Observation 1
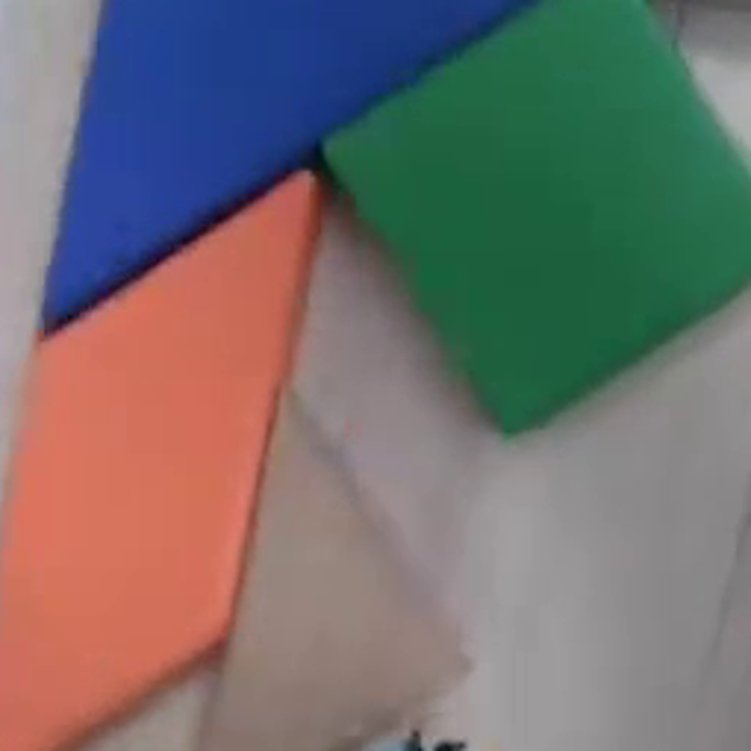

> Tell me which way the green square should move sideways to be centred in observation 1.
left
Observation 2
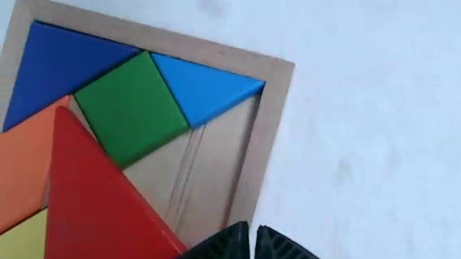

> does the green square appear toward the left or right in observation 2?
left
